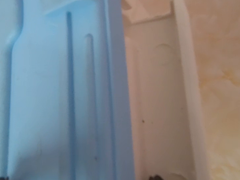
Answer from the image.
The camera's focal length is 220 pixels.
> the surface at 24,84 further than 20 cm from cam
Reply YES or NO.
NO.
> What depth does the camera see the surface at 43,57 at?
8.8 cm.
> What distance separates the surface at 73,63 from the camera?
7.9 cm.
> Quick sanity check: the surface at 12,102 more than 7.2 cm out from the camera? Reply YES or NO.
YES.
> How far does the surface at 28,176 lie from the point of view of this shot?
8.6 cm.
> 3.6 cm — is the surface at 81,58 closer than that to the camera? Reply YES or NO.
NO.
